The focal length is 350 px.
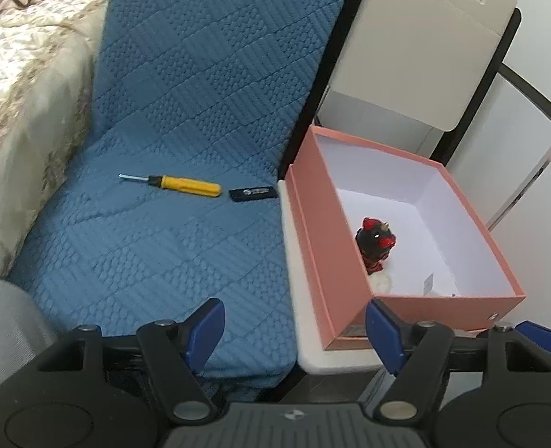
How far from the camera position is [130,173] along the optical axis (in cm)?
53.2

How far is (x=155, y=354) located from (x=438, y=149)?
73.8cm

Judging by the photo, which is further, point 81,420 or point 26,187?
point 26,187

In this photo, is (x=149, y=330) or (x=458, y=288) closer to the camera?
(x=149, y=330)

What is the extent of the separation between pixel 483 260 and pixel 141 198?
0.570 meters

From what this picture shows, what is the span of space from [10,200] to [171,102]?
317mm

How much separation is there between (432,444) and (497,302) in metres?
0.471

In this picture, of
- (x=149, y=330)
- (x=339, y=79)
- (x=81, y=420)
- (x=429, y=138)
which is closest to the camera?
(x=81, y=420)

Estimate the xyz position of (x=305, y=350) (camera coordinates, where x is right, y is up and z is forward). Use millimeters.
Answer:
(36, -156, 412)

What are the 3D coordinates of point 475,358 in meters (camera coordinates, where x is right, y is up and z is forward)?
(0.056, -0.039, 0.082)

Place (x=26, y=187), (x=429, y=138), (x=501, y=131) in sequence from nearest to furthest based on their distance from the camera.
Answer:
(x=26, y=187)
(x=501, y=131)
(x=429, y=138)

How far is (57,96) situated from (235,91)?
0.945ft

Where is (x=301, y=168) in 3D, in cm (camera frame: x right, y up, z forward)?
(4.3, 9.3, 58.1)

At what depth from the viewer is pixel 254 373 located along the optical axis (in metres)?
0.377

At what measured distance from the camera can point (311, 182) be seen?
53.4 centimetres

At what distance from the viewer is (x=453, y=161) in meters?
0.751

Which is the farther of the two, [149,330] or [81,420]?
[149,330]

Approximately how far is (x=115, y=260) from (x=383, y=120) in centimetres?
96.2

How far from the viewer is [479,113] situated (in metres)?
0.676

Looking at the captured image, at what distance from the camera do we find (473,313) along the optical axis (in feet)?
1.387

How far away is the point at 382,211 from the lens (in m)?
0.672

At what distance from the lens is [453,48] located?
0.516 metres

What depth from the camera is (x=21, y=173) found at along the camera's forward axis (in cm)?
33.9
